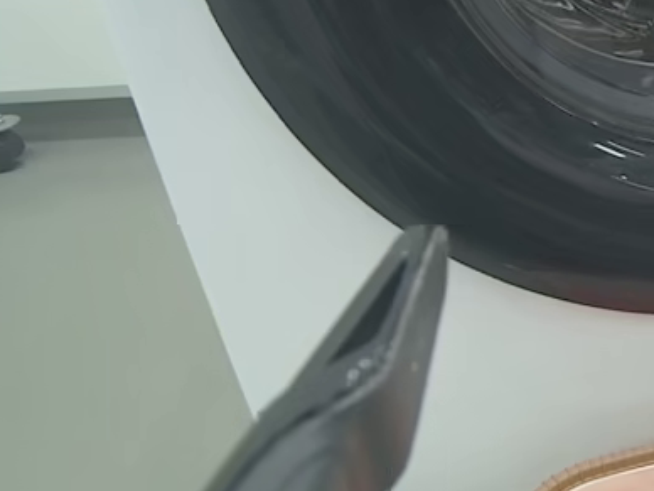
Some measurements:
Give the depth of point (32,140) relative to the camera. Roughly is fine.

54 in

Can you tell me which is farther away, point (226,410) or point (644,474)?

Point (226,410)

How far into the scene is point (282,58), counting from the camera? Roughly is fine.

16 in

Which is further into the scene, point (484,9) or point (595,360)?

Point (595,360)

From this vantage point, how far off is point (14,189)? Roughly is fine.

49 in

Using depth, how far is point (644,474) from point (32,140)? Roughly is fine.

44 in

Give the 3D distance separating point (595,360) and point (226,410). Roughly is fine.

15 in

